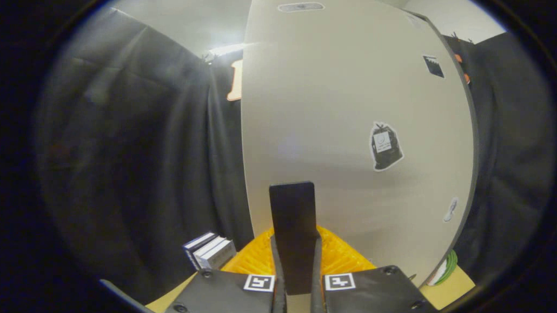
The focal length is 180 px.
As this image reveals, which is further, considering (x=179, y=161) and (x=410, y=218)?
(x=179, y=161)

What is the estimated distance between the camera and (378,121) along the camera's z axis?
6.66 inches

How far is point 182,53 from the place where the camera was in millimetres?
759

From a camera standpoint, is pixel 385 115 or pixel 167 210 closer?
pixel 385 115

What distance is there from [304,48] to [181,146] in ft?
2.864

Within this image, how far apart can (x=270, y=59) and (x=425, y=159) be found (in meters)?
0.238

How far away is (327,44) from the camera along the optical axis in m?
0.175

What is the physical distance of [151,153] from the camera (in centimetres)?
69.1

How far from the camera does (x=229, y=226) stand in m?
0.888

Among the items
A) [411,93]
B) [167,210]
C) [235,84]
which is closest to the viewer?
[411,93]

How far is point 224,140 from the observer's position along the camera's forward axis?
91.0 cm

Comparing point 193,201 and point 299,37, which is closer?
point 299,37

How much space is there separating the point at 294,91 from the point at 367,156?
11.3 cm

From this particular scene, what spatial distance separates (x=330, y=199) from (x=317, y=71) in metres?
0.164

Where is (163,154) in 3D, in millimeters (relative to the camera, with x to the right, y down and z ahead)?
(-582, -12, 758)

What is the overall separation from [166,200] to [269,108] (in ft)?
2.701

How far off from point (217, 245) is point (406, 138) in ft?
1.974

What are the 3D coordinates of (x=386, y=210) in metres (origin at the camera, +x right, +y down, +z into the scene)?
(0.123, 0.072, 0.168)

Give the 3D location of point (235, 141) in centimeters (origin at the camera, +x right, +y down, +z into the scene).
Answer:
(-22.3, -8.8, 89.2)

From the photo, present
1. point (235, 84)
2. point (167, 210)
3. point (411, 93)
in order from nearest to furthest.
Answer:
point (411, 93)
point (167, 210)
point (235, 84)

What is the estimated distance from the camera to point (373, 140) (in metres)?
0.170

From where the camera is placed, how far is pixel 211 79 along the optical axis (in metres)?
0.989

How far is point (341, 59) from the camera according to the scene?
6.81 inches
